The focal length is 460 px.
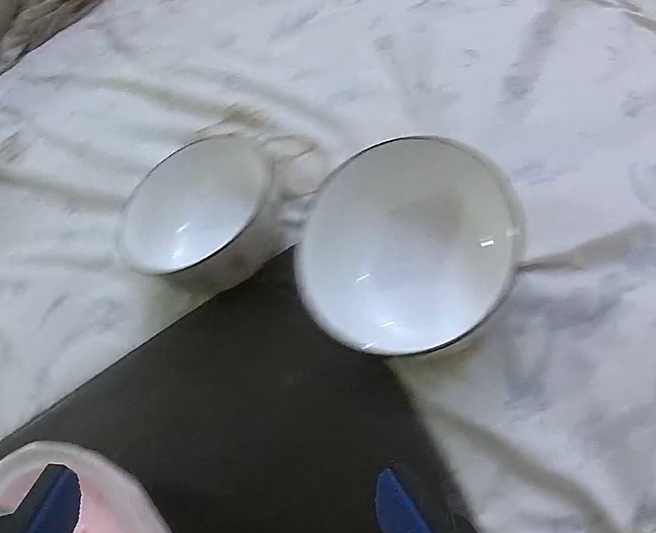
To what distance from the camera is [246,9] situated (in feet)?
1.512

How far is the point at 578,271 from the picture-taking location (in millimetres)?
224

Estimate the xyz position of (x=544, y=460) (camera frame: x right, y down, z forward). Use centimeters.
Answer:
(10.9, 8.5, 19.1)

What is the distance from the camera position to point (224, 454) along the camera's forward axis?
25.0 cm

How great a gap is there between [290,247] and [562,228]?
175 millimetres

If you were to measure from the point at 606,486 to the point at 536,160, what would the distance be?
189 mm

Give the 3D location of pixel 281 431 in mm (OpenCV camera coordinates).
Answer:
(-25, 93, 248)

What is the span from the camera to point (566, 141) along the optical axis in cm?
26.8

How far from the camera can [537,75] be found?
30.0 cm

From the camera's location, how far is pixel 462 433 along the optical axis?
21.9 centimetres

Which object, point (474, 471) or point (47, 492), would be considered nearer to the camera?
point (47, 492)

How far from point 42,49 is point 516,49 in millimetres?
872

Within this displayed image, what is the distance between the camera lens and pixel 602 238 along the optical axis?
22.5cm

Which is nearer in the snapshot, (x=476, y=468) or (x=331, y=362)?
(x=476, y=468)

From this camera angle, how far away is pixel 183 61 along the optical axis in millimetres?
443

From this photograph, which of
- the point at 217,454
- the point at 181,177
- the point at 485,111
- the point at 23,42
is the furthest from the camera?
the point at 23,42

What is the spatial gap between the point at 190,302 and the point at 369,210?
141 millimetres

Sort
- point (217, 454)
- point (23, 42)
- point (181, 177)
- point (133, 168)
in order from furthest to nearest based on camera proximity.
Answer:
point (23, 42) > point (133, 168) > point (181, 177) > point (217, 454)

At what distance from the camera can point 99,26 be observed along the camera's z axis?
65.5cm

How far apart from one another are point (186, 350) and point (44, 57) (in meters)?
0.759

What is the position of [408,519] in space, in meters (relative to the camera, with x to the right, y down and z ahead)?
(0.019, 0.052, 0.086)

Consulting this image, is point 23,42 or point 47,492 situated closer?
point 47,492

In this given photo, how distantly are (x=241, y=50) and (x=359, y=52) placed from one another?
124mm
